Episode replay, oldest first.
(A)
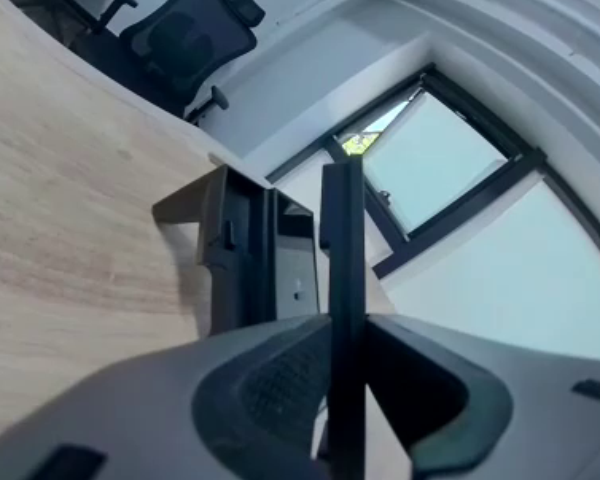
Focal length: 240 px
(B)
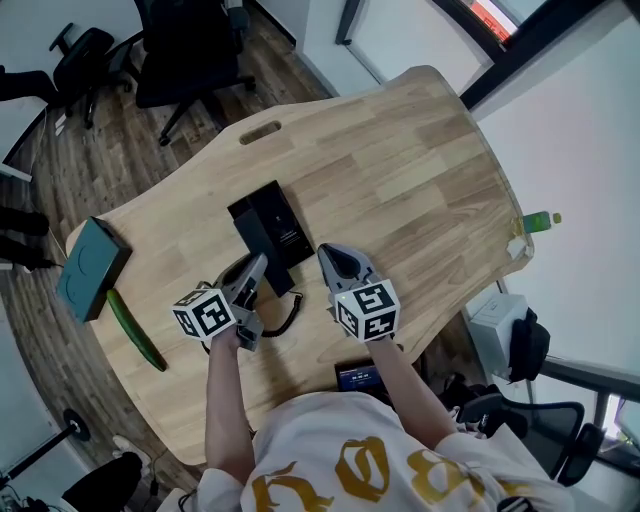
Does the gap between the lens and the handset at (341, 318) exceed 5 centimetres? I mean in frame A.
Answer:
Yes
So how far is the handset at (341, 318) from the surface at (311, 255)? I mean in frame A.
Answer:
12.2 centimetres
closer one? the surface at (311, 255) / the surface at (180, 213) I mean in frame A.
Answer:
The surface at (180, 213)
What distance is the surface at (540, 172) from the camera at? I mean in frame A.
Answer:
78.2 centimetres
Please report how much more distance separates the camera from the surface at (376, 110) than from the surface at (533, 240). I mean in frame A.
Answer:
48.0 centimetres
